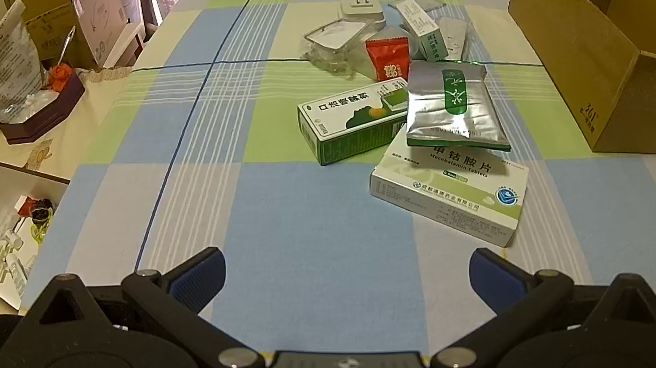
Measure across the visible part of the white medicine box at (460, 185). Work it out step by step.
True span ≈ 12.0 cm
Opposite edges: (383, 155), (522, 210)
Span in pixels = √((522 − 383)² + (210 − 155)²) = 149 px
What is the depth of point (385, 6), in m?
0.551
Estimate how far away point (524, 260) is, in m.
0.263
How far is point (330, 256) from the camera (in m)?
0.272
